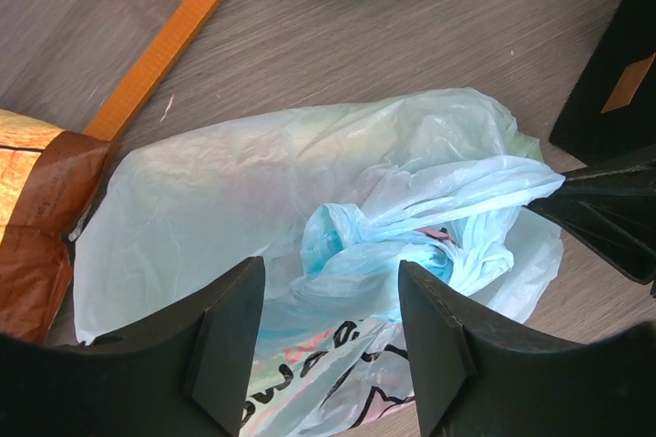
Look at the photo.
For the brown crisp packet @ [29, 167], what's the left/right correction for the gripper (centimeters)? Left: 17.3 cm
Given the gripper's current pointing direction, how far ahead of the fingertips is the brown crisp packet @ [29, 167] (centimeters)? Roughly 8.5 cm
